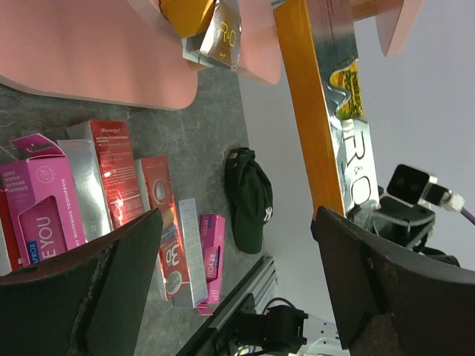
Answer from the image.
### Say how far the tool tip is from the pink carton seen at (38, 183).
16.9 centimeters

